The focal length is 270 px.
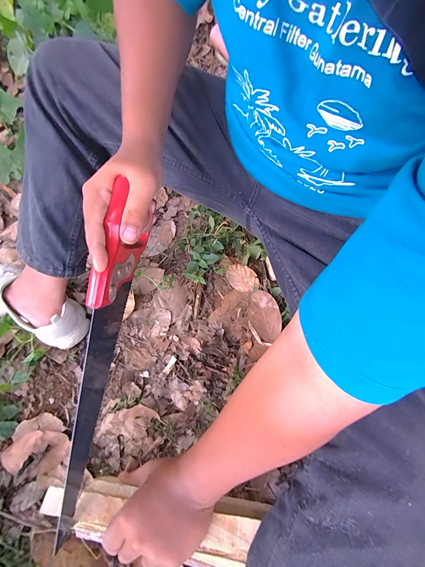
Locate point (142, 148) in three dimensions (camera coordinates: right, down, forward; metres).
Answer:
(-0.074, -0.143, 0.285)

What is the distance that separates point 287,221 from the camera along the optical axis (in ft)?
1.157

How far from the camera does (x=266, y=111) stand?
24.0 cm

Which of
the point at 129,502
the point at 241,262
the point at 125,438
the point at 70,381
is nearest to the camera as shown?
the point at 129,502

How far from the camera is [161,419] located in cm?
47.8

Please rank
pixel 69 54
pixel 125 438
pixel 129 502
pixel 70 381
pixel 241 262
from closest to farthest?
1. pixel 129 502
2. pixel 69 54
3. pixel 125 438
4. pixel 70 381
5. pixel 241 262

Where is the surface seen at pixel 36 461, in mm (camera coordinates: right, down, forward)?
(-293, 296, 445)

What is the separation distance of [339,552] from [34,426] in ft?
1.631

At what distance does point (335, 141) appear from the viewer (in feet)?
0.774

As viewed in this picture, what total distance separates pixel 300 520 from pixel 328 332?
23.7cm

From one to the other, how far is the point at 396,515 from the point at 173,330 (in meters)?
0.426

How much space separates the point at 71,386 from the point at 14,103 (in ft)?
2.930

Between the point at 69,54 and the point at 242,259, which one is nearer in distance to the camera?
the point at 69,54

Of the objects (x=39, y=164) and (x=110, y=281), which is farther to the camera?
(x=39, y=164)

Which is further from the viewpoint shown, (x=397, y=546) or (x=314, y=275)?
(x=314, y=275)

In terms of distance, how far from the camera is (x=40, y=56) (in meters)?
0.392

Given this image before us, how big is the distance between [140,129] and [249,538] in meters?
0.482

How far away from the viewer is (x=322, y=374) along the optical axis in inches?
6.96

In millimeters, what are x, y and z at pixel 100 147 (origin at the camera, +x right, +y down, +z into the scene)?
(-186, -226, 446)

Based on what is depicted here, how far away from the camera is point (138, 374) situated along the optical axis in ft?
1.721

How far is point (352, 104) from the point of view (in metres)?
0.195

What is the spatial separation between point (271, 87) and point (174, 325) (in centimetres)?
44.8

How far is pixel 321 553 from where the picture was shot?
0.244m
